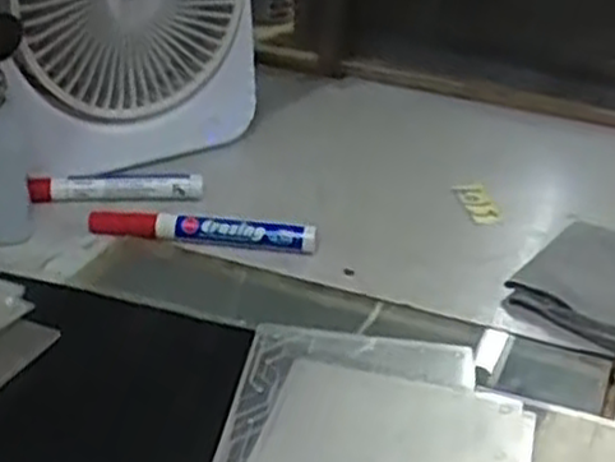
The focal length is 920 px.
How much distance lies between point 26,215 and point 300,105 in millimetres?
304

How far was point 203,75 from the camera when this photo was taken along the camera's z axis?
26.37 inches

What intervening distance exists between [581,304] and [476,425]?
0.120 meters

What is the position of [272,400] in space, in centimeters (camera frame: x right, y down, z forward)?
(-1.6, 7.9, 43.5)

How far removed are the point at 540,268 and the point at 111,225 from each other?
0.263m

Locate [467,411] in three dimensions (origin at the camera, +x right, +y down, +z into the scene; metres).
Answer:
(0.075, 0.085, 0.434)

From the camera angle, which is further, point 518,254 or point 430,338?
point 518,254

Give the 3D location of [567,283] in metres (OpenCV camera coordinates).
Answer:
(0.149, 0.030, 0.528)

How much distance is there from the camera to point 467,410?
43.5 centimetres

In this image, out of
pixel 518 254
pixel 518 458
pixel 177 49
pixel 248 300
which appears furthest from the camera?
pixel 177 49

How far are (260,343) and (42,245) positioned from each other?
0.171 m

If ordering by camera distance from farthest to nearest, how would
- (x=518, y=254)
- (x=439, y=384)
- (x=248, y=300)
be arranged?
(x=518, y=254) → (x=248, y=300) → (x=439, y=384)

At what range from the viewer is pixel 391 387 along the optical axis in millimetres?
452

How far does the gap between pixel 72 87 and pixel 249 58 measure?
0.425ft

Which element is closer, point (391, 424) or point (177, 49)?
point (391, 424)

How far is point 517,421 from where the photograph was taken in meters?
0.427

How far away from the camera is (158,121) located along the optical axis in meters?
0.662

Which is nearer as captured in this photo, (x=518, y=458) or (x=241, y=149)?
(x=518, y=458)

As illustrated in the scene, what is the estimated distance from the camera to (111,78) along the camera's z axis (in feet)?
2.106

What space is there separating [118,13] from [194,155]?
0.122 m

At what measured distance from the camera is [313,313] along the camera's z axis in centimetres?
50.9

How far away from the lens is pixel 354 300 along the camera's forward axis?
1.727ft

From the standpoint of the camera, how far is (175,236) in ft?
1.877
